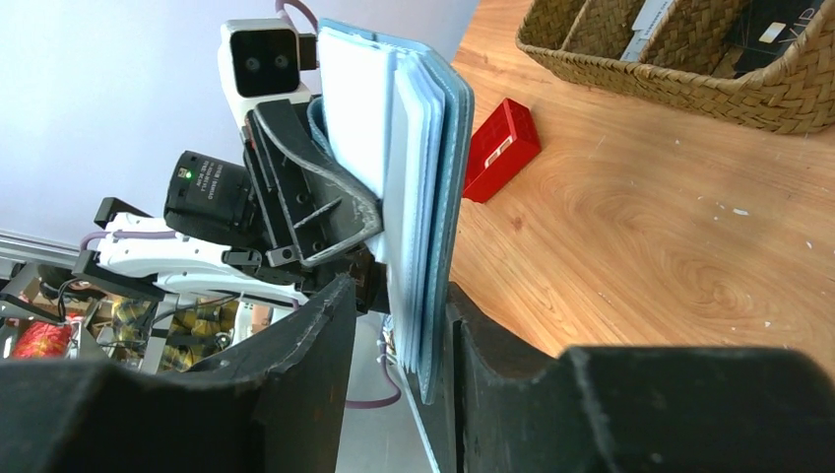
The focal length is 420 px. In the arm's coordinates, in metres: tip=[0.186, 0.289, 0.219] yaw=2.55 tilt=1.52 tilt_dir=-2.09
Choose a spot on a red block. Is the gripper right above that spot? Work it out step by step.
Red block: pixel (505, 147)
Where the gripper would land: (716, 371)
Gap right in the picture ~ -0.091 m
Gap up in the picture ~ 0.241 m
Picture right, in the arm's axes = (cos(yaw), sin(yaw)) = (cos(2.55), sin(2.55)) = (-0.830, 0.558)
Picture up, in the arm's axes = (-sin(yaw), cos(yaw)) = (-0.558, -0.830)
Move = gap right * picture right + gap up * picture up = -0.091 * (-0.830, 0.558) + 0.241 * (-0.558, -0.830) = (-0.059, -0.251) m
New position = tip + move = (0.186, 0.289) + (-0.059, -0.251) = (0.127, 0.038) m
Length of the move = sqrt((-0.059)**2 + (-0.251)**2) = 0.258 m
Lined up (within 0.02 m)? 0.258 >= 0.02, so no
